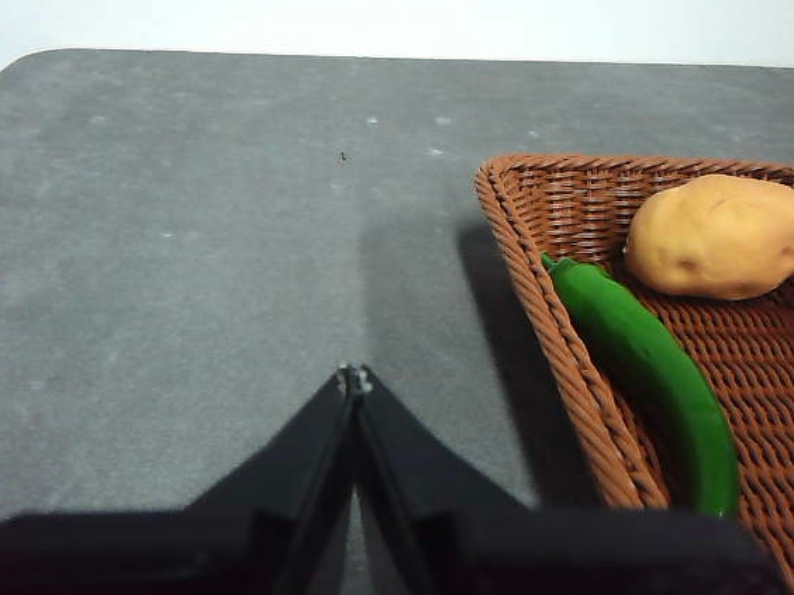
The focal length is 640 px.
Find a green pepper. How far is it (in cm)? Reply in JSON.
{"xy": [655, 373], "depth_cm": 25.9}
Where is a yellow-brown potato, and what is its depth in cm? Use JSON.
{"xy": [711, 237], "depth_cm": 30.9}
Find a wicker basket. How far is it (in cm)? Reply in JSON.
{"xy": [561, 204], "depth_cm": 37.3}
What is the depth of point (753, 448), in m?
0.259
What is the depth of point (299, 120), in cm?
57.0
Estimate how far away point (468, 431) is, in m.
0.278
